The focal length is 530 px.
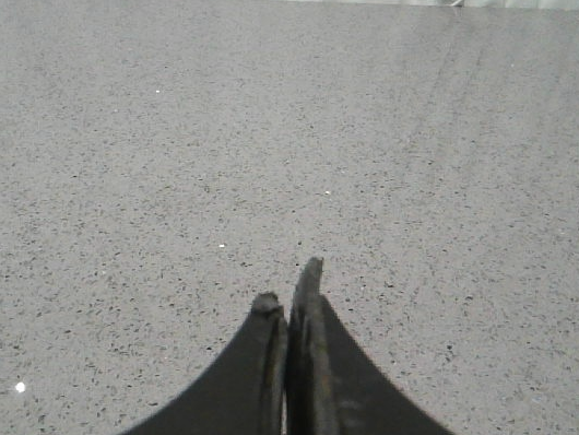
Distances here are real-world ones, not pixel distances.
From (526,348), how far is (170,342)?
19.3cm

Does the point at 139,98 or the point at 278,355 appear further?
the point at 139,98

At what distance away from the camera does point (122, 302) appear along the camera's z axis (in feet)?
1.008

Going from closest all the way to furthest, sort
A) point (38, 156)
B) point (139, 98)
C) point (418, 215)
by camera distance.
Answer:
point (418, 215)
point (38, 156)
point (139, 98)

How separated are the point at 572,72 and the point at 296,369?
61.2cm

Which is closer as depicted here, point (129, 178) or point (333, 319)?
point (333, 319)

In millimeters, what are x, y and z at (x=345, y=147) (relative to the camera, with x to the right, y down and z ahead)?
(47, -59, 450)

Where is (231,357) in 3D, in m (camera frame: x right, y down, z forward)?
(-0.010, 0.024, 0.091)

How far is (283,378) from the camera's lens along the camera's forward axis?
105 mm

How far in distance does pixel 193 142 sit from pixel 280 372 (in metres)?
0.362

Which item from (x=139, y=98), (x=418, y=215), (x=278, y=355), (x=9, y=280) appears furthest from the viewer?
(x=139, y=98)

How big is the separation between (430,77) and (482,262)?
0.936ft

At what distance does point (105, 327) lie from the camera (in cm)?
29.3

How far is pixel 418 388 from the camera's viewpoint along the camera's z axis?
272 mm

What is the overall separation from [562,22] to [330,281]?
60.7cm

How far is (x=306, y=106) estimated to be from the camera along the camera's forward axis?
0.503 meters

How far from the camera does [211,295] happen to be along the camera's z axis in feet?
1.030

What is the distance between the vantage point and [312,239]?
35.6 cm

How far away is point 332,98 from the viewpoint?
518mm

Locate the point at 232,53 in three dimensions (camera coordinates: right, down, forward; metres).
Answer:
(-0.063, -0.181, 0.589)

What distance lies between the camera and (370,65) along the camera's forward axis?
0.585m

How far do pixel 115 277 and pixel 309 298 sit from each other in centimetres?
23.5

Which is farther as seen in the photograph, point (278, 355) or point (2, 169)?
point (2, 169)
